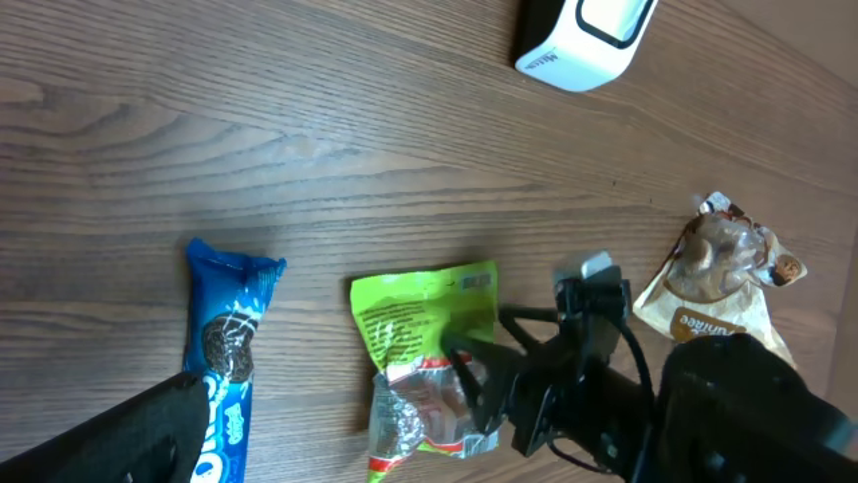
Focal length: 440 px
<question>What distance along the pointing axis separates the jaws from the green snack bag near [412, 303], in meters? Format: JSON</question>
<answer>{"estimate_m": 0.235}</answer>
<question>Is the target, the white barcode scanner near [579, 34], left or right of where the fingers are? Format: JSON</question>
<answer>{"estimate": "right"}</answer>
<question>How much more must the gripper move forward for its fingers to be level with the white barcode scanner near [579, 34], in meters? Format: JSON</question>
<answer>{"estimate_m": 0.307}</answer>
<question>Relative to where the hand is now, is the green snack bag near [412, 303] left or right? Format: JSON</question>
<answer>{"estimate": "left"}</answer>
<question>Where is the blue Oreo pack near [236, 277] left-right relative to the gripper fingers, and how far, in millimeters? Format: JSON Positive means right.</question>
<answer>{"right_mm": -122}</answer>
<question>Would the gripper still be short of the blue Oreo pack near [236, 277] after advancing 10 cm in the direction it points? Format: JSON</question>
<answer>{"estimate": true}</answer>
